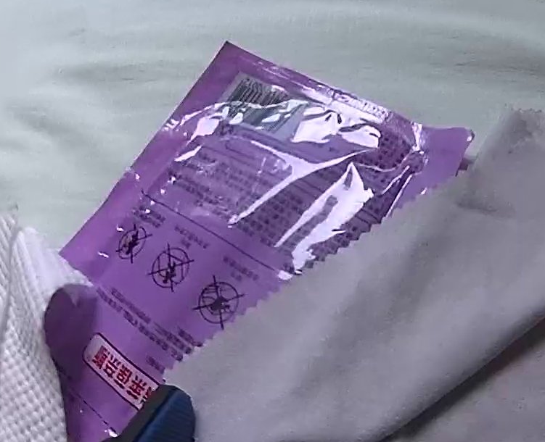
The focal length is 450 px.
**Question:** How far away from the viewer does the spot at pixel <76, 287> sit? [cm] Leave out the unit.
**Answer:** 13.6

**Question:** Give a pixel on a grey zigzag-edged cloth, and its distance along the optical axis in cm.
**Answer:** <414, 352>, 10.8 cm

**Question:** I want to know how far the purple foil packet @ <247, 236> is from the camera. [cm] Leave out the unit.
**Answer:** 13.8

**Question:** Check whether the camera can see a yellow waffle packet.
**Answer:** No.

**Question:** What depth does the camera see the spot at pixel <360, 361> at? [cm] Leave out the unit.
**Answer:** 11.0

